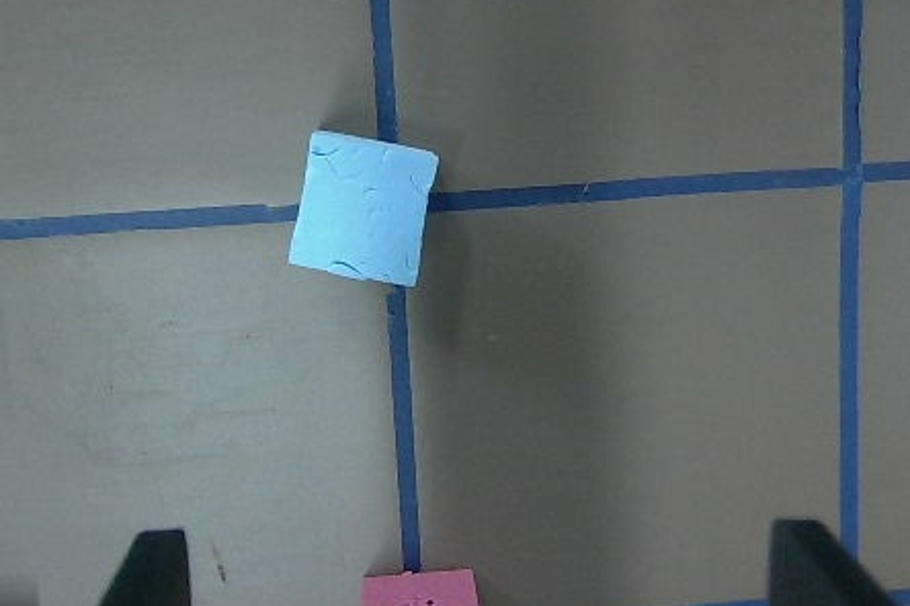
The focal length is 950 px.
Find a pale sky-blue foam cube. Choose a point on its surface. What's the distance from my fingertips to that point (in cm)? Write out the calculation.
Where the fingertips would meet: at (472, 545), depth ≈ 16.0 cm
Pale sky-blue foam cube: at (359, 226), depth ≈ 42.9 cm
Ahead = object depth − fingertip depth = 42.9 − 16.0 = 26.9 cm
Right of the fingertips ≈ -3.0 cm
Down from the fingertips ≈ -4.8 cm
Distance = √(ahead² + right² + down²) = √(26.9² + (-3.0)² + (-4.8)²) = 27.5 cm
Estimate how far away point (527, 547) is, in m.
0.52
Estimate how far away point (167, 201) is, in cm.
48.6
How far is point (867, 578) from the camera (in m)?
0.12
